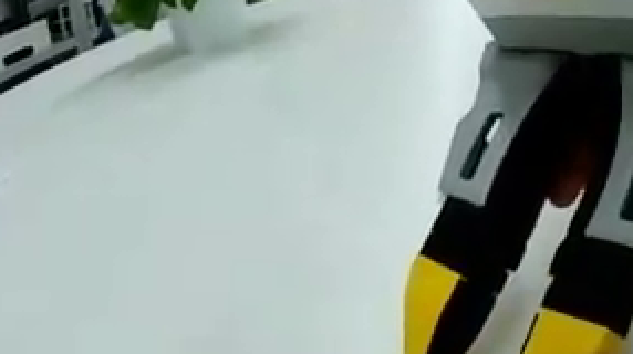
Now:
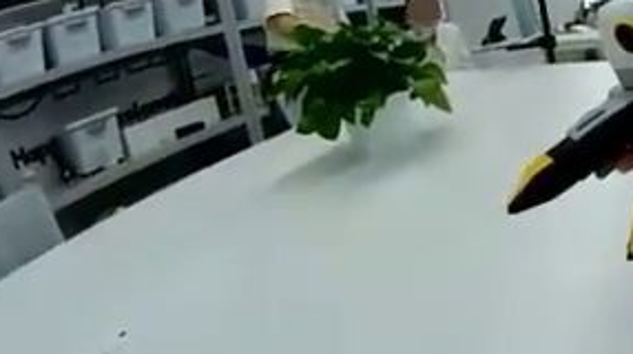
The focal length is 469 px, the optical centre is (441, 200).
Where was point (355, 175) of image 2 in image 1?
[171, 71]
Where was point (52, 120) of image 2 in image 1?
out of view
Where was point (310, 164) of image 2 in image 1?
[128, 64]
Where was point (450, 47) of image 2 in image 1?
out of view
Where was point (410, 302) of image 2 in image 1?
[219, 215]
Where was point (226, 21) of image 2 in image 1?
out of view
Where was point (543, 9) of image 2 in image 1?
out of view
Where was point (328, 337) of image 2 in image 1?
[91, 280]
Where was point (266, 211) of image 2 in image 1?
[61, 118]
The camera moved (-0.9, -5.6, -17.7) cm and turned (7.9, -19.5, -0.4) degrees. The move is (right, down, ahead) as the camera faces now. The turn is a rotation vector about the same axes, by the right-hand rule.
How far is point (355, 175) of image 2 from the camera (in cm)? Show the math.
Match in image 1: (171, 71)
Lens distortion: too large to triangulate
Depth by eye ≈ 90.1 cm
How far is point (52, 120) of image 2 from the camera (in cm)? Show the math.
Match in image 1: out of view, so can't triangulate
Depth by eye ≈ 186.0 cm
